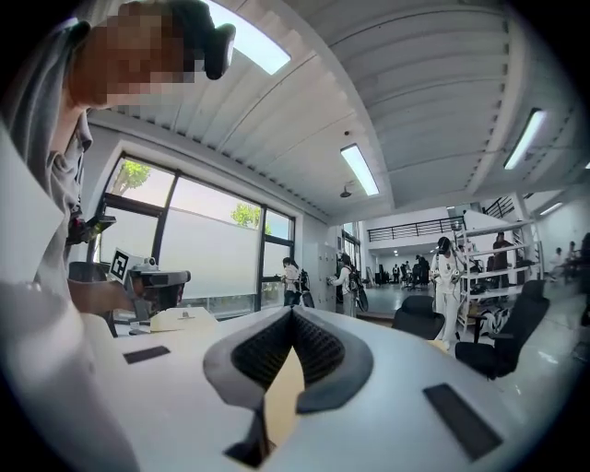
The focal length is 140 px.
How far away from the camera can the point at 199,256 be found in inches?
75.66

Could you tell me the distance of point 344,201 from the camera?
3172 mm

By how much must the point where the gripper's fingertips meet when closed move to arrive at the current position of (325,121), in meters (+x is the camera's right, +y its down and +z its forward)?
(0.388, -1.394, 1.193)

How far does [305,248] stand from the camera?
121.64 inches

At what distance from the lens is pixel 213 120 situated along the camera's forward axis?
4.074 ft

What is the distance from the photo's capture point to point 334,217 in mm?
3966

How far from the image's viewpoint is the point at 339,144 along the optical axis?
1612mm

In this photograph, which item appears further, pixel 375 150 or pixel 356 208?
pixel 356 208

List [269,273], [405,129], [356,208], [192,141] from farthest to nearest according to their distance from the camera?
[356,208], [269,273], [192,141], [405,129]

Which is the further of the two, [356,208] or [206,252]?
[356,208]

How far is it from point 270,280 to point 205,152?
252.3 centimetres

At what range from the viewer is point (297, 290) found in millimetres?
2486

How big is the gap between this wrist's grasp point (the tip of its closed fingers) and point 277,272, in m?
2.960

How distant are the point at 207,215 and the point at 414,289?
6775mm

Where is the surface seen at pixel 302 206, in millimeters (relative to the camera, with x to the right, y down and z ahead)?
(239, -754, 3192)

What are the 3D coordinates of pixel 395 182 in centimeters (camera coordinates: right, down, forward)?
(194.5, -107.2, 220.1)

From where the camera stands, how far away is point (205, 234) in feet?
6.601

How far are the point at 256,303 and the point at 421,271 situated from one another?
578.1 cm

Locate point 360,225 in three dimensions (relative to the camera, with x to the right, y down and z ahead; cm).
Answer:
(260.4, -49.8, 500.1)

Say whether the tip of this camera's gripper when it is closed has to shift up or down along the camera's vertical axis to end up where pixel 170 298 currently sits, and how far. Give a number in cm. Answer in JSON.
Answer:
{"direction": "down", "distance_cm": 9.1}

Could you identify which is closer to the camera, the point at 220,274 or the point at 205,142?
the point at 205,142

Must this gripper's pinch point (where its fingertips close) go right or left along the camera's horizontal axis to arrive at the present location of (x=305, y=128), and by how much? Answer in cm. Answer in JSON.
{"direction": "right", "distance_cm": 16.4}

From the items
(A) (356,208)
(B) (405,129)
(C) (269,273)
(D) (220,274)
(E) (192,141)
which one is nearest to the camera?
(B) (405,129)

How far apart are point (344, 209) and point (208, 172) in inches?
126.85

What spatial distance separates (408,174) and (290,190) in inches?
90.44

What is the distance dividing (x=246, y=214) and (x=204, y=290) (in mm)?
1539

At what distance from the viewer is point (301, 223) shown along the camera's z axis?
331.6cm
